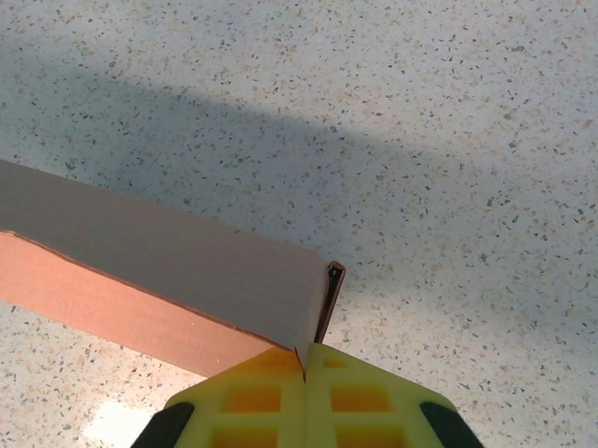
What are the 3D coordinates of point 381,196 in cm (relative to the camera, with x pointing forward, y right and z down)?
(21.0, 4.7, -1.8)

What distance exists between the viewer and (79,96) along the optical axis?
0.239 m

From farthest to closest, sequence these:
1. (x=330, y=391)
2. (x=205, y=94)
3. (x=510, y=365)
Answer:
(x=205, y=94) > (x=510, y=365) > (x=330, y=391)

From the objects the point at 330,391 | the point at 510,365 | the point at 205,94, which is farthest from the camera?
the point at 205,94

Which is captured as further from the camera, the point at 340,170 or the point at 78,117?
the point at 78,117

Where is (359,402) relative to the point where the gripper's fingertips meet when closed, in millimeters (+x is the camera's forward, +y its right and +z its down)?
(-20, 10, 0)

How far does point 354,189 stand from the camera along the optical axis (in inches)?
8.34

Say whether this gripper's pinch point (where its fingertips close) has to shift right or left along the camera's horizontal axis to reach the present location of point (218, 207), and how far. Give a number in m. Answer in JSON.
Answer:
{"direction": "left", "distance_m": 0.050}

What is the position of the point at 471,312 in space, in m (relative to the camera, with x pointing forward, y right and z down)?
(0.195, 0.092, 0.045)

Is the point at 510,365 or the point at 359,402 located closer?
the point at 359,402

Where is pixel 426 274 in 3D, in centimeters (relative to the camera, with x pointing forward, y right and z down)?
(20.0, 6.9, 2.6)

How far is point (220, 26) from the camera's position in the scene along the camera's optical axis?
23.8cm

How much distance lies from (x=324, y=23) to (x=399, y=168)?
4.18 inches

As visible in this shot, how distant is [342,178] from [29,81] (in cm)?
22.1

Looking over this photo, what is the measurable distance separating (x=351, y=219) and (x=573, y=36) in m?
0.172

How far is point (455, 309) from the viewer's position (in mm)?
196

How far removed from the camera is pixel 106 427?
0.661 ft

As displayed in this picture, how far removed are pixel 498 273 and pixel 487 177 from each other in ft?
0.176

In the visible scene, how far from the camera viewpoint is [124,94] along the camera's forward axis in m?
0.236

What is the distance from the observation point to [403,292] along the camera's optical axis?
200mm

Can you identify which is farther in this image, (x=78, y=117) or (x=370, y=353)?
(x=78, y=117)

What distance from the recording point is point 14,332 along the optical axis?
0.707 feet

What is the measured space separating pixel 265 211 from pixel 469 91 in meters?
0.140

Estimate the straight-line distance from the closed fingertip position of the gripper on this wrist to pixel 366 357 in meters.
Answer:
0.114

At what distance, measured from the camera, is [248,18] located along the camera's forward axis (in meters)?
0.237

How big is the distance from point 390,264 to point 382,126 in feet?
0.268

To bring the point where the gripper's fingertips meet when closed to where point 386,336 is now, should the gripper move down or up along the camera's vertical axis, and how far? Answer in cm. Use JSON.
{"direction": "down", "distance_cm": 2.4}
